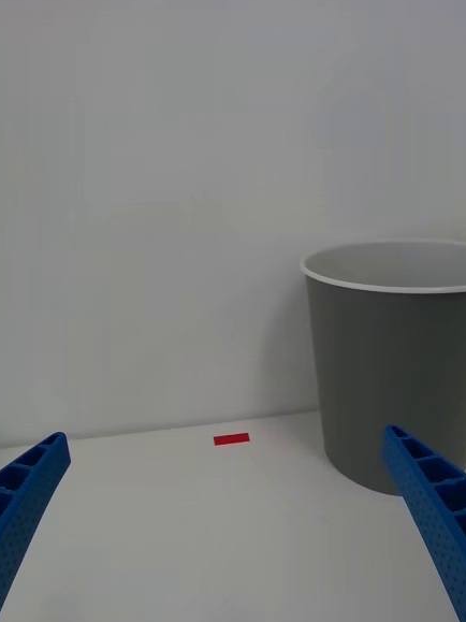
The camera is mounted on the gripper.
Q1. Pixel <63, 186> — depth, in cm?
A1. 46.1 cm

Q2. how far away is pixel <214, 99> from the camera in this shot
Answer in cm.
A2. 44.9 cm

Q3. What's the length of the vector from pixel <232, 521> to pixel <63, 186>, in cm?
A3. 39.5 cm

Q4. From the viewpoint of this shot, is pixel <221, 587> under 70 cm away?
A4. yes

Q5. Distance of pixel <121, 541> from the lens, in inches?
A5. 15.7 in

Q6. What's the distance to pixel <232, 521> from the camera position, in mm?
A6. 414 mm

